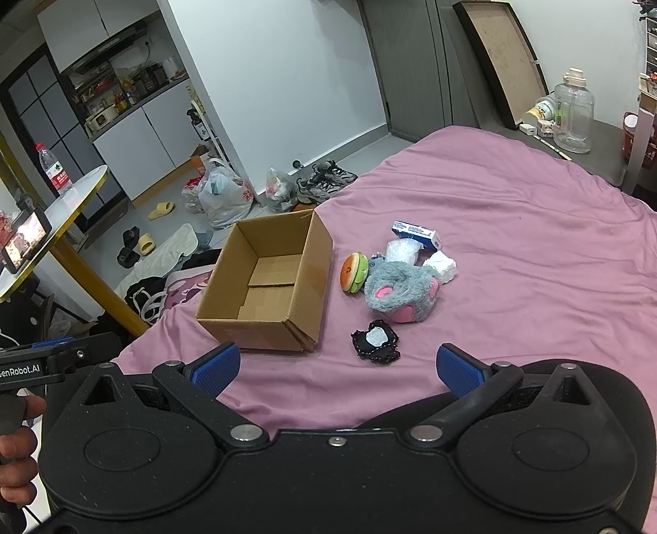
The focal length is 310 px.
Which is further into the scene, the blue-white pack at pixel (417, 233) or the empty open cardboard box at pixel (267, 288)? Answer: the empty open cardboard box
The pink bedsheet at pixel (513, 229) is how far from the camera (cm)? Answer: roughly 43.6 centimeters
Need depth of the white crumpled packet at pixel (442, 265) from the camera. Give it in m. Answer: roughly 0.407 meters
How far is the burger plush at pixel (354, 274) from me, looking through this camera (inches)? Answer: roughly 16.9 inches
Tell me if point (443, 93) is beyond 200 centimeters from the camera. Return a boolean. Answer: false
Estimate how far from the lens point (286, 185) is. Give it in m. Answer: roughly 1.359 meters
